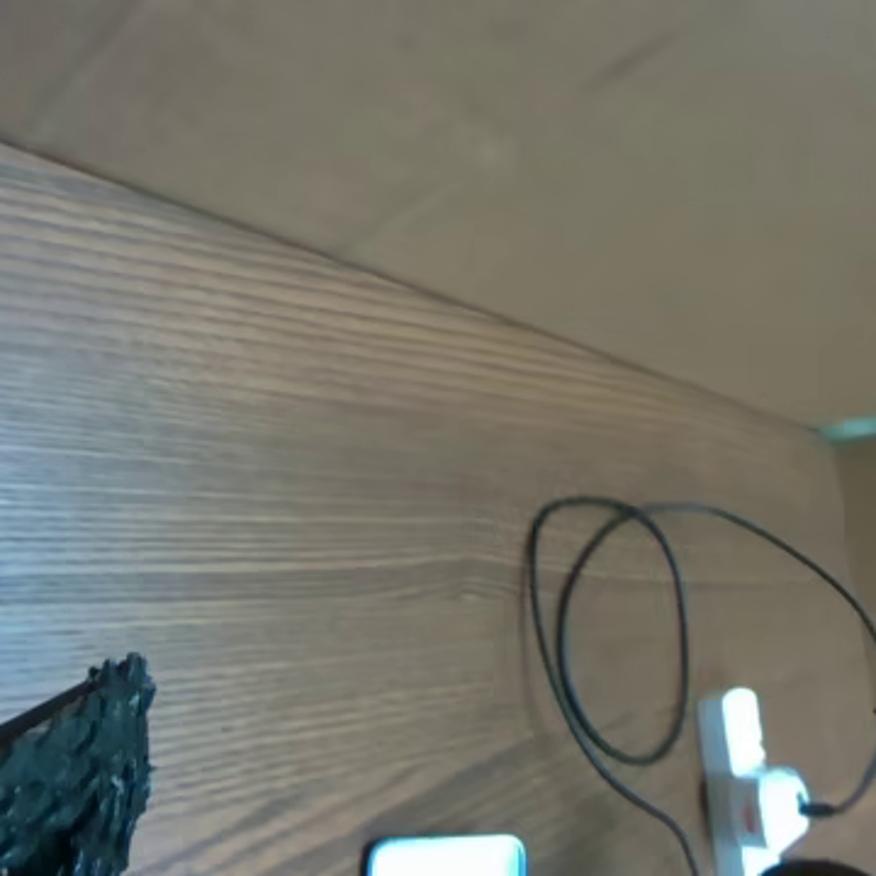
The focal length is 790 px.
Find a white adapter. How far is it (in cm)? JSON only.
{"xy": [757, 794], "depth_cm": 54.8}
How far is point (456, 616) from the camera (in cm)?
42.7
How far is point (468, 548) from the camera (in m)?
0.444
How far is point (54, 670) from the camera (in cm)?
27.5
